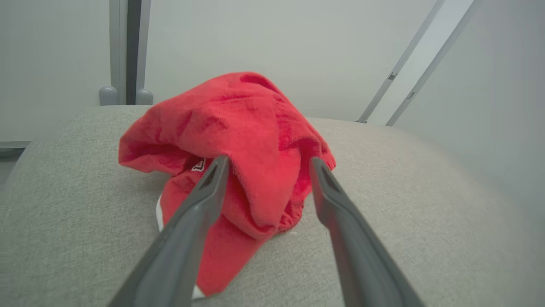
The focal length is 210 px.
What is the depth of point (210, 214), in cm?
8.1
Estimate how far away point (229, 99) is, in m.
0.14
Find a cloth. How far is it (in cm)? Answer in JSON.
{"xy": [233, 118], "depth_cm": 12.9}
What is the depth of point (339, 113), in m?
1.03
